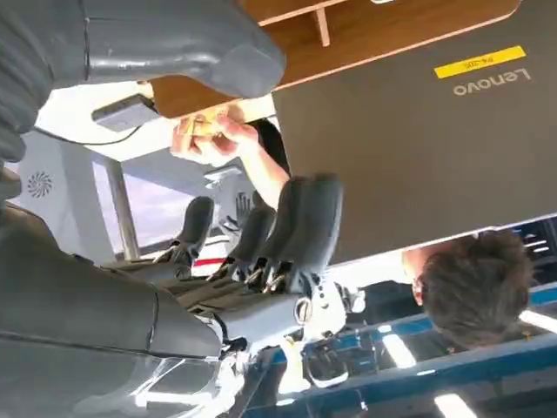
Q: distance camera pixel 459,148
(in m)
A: 0.297 metres
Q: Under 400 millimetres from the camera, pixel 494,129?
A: Yes
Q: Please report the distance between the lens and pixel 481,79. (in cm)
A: 31.7 centimetres
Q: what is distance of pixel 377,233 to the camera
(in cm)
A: 28.2 centimetres
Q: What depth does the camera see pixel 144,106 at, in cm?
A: 45.4 centimetres
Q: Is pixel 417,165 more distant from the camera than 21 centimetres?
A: Yes
